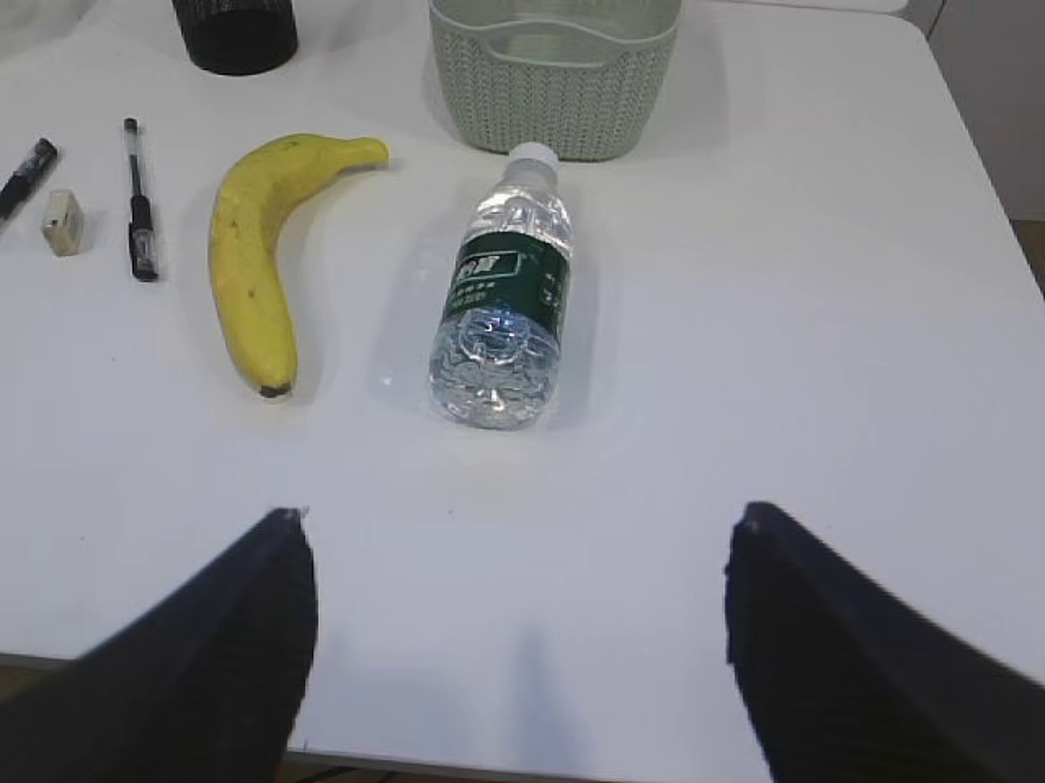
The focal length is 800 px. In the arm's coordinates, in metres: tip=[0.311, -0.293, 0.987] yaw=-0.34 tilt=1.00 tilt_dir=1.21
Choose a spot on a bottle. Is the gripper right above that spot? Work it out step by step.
Bottle: pixel (495, 351)
Spot straight below the gripper: (488, 744)
Gap right in the image ≈ 0.001 m
Gap up in the image ≈ 0.152 m
Image right, in the arm's axes = (cos(yaw), sin(yaw)) = (cos(-0.34), sin(-0.34)) = (0.943, -0.333)
Image up, in the arm's axes = (-sin(yaw), cos(yaw)) = (0.333, 0.943)
Move = gap right × image right + gap up × image up = 0.001 × (0.943, -0.333) + 0.152 × (0.333, 0.943) = (0.052, 0.143) m
Target = tip + move = (0.311, -0.293) + (0.052, 0.143) = (0.363, -0.150) m
Distance to move = √(0.052² + 0.143²) = 0.152 m
Lined up (within 0.02 m)? 0.152 ≥ 0.02, so no
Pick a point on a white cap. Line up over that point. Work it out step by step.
White cap: pixel (531, 150)
Spot straight below the gripper: (488, 744)
Gap right in the image ≈ 0.023 m
Gap up in the image ≈ 0.308 m
Image right, in the arm's axes = (cos(yaw), sin(yaw)) = (cos(-0.34), sin(-0.34)) = (0.943, -0.333)
Image up, in the arm's axes = (-sin(yaw), cos(yaw)) = (0.333, 0.943)
Move = gap right × image right + gap up × image up = 0.023 × (0.943, -0.333) + 0.308 × (0.333, 0.943) = (0.124, 0.283) m
Target = tip + move = (0.311, -0.293) + (0.124, 0.283) = (0.435, -0.010) m
Distance to move = √(0.124² + 0.283²) = 0.309 m
Lined up before moving (within 0.02 m)? 0.309 ≥ 0.02, so no
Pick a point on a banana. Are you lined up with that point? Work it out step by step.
Banana: pixel (288, 170)
Spot straight below the gripper: (488, 744)
Gap right in the image ≈ -0.116 m
Gap up in the image ≈ 0.302 m
Image right, in the arm's axes = (cos(yaw), sin(yaw)) = (cos(-0.34), sin(-0.34)) = (0.943, -0.333)
Image up, in the arm's axes = (-sin(yaw), cos(yaw)) = (0.333, 0.943)
Move = gap right × image right + gap up × image up = -0.116 × (0.943, -0.333) + 0.302 × (0.333, 0.943) = (-0.009, 0.323) m
Target = tip + move = (0.311, -0.293) + (-0.009, 0.323) = (0.302, 0.030) m
Distance to move = √((-0.009)² + 0.323²) = 0.323 m
Lined up (within 0.02 m)? 0.323 ≥ 0.02, so no
